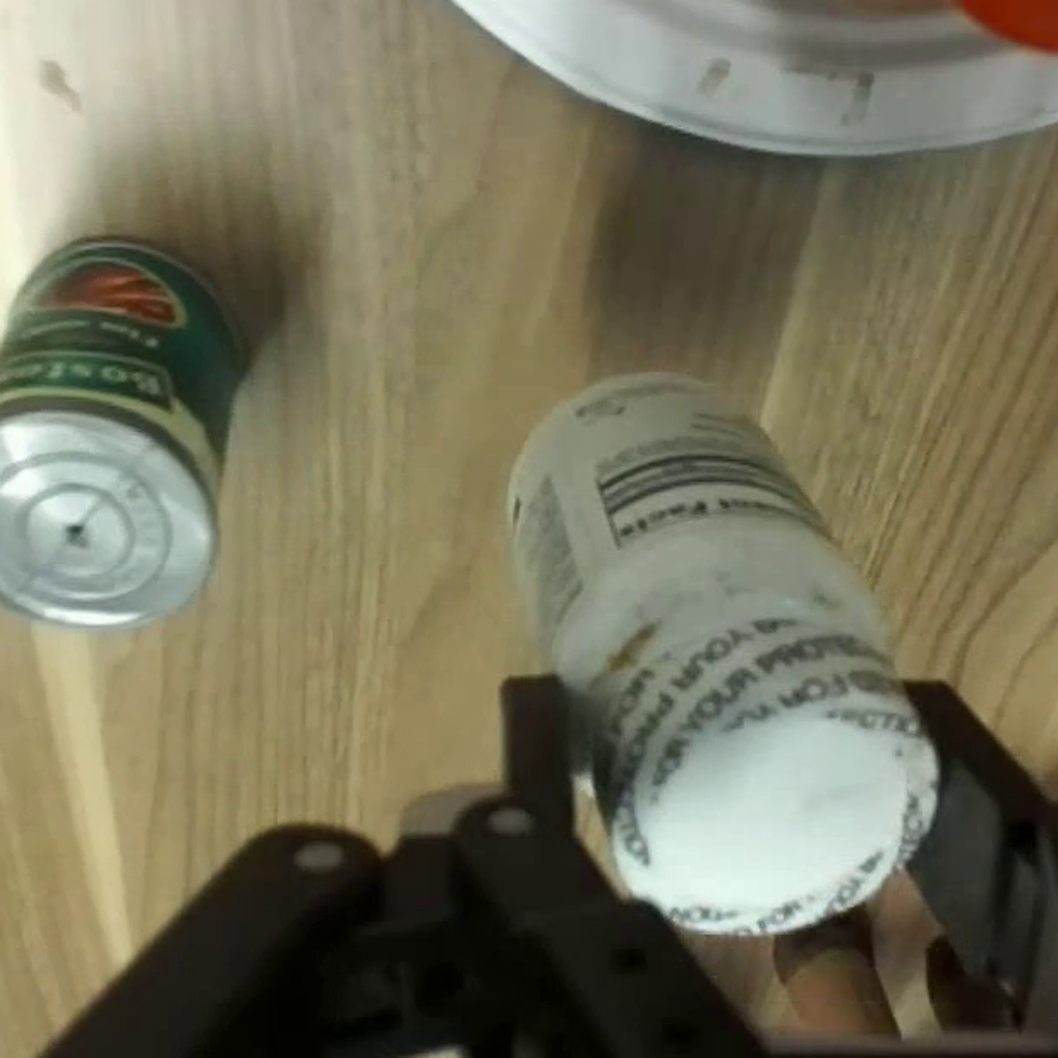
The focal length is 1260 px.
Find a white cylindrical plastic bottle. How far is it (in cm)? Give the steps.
Location: (709, 602)
Edges: (571, 698), (876, 598)
Size in pixels = √((876 - 571)² + (698 - 598)²) = 321 px
Actual size ≈ 4.2 cm
Depth = focal length × actual size / size in pixels = 1260 × 4.2 / 321 = 16.5 cm
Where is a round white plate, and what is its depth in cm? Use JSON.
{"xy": [695, 86], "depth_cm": 21.3}
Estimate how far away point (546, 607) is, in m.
0.184
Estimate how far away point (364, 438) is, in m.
0.274
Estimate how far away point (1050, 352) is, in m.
0.276
